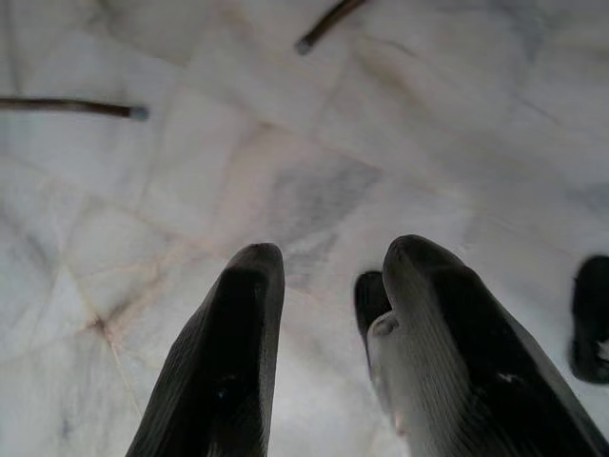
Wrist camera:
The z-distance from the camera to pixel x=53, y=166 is 806 mm.
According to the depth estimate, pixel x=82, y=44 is 818 mm from the camera.
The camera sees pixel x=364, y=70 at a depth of 687 mm.
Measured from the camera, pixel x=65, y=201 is 790 mm away.
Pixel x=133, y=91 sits 801 mm from the camera.
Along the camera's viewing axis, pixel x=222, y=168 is 722 mm out.
